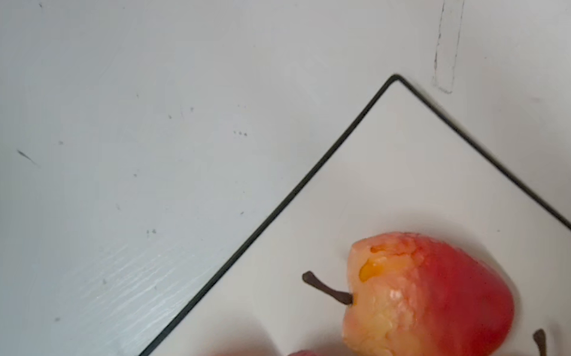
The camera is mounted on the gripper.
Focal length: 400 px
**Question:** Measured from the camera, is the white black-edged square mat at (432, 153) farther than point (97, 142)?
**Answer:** no

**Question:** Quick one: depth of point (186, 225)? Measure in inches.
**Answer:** approximately 8.7 inches

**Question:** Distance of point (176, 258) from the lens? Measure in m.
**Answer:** approximately 0.217 meters

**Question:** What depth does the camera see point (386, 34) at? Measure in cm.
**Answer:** approximately 23.3 centimeters

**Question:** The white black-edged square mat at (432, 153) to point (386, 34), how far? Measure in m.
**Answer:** approximately 0.080 meters

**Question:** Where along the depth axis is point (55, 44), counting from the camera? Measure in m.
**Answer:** approximately 0.271 meters

